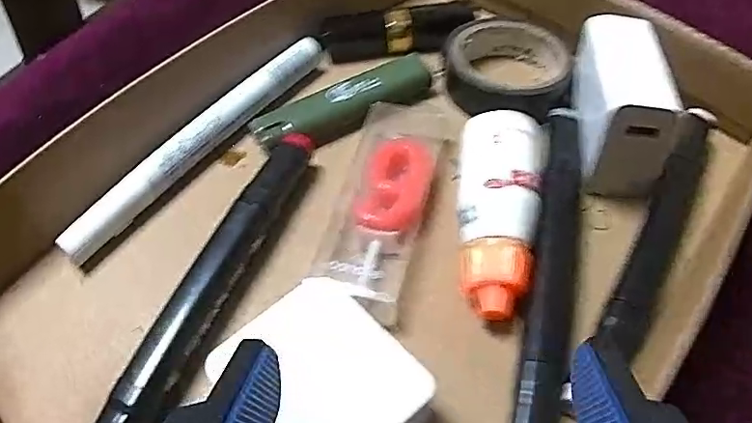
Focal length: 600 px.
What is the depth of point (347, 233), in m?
0.20
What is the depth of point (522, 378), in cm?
16.2
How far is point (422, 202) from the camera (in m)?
0.21
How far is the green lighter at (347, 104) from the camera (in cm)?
25.0
